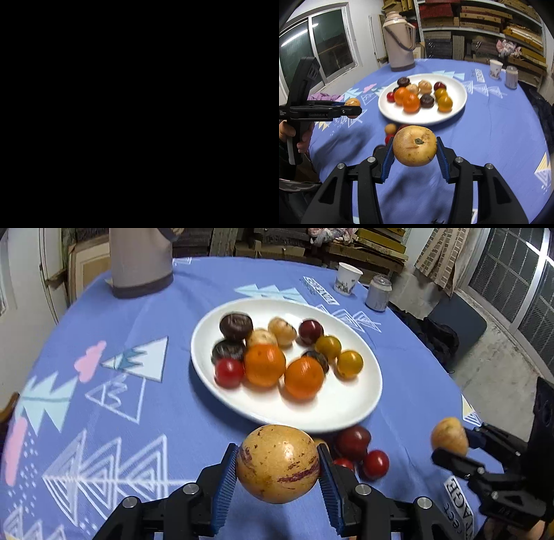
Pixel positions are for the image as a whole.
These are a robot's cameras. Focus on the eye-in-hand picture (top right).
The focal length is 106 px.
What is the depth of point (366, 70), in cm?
140.9
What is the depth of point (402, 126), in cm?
20.6
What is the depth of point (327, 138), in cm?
25.0
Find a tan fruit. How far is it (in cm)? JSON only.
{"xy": [414, 146], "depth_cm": 9.6}
